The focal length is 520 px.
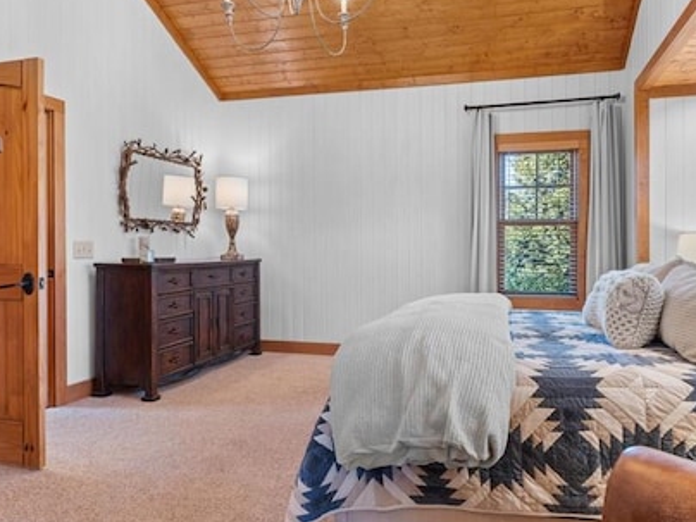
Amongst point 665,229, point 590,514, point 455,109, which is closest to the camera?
point 590,514

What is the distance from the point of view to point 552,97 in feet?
14.6

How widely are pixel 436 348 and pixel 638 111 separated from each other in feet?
9.81

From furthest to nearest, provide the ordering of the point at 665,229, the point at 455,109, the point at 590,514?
the point at 455,109, the point at 665,229, the point at 590,514

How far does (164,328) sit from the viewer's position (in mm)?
3875

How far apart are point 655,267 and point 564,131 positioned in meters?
2.17

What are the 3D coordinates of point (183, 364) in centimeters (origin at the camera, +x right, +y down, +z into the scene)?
(-123, 79, 405)

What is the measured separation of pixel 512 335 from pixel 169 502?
1.63 m

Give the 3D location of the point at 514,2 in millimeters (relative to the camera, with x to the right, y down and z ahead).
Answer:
(1277, -1965, 3938)

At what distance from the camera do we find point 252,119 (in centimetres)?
542

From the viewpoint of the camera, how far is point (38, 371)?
270 centimetres

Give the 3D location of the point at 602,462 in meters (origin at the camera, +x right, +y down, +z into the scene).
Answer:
(0.79, 0.63, 1.55)

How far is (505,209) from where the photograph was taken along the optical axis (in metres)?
4.63

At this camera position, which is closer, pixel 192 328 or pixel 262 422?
pixel 262 422

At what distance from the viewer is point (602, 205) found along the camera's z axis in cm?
414

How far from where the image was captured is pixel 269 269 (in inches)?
212

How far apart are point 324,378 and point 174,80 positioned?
9.74 ft

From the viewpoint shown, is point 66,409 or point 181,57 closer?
point 66,409

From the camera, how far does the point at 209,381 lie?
13.8 feet

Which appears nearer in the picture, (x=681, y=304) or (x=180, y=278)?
(x=681, y=304)

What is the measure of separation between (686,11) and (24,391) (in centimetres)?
377

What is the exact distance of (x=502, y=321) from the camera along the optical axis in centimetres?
216

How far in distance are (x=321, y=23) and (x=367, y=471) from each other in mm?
3796
